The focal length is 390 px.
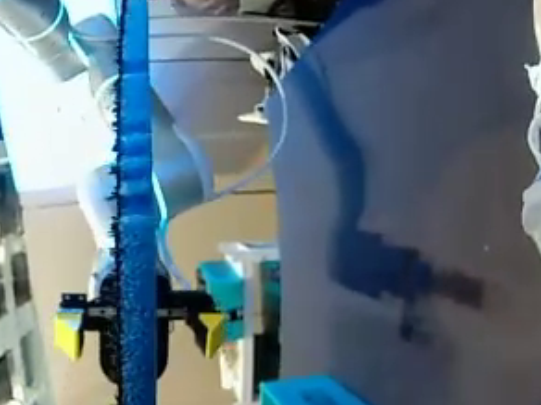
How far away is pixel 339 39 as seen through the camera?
0.634 m

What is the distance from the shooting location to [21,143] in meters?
1.672

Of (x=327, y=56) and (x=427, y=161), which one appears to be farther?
(x=327, y=56)

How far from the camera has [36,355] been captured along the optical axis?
18.085 ft

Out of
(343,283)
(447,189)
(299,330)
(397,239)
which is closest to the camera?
(447,189)

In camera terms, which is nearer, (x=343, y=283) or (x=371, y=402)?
(x=371, y=402)

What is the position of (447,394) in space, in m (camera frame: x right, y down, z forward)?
(0.228, 0.206, 0.395)

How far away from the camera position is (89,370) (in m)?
2.268

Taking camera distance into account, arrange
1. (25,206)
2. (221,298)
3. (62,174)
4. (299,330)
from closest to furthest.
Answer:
(299,330) → (221,298) → (62,174) → (25,206)

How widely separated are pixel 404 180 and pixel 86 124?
169.3 cm

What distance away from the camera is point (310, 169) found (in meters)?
0.828

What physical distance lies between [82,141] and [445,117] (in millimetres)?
1796

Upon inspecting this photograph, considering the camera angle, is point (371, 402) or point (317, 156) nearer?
point (371, 402)

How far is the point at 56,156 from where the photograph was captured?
5.840 feet

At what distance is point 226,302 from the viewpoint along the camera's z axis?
5.588ft

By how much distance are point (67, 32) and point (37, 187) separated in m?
1.567

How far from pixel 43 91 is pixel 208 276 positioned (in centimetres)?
119.9

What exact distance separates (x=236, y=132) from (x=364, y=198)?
1720mm

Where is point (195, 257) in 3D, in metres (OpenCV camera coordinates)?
(-0.463, 0.344, 2.379)

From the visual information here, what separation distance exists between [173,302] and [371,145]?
1.308 feet

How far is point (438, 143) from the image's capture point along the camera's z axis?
0.437 meters

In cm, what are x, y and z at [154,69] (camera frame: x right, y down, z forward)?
(-60.7, -77.8, 209.1)

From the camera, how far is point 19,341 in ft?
17.778
